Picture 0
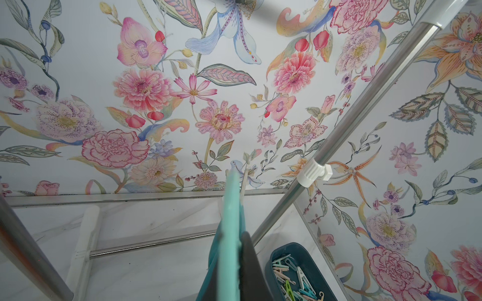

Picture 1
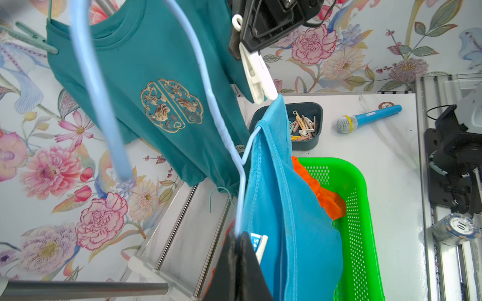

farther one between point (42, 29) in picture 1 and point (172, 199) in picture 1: point (172, 199) in picture 1
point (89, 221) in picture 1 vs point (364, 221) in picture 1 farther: point (89, 221) in picture 1
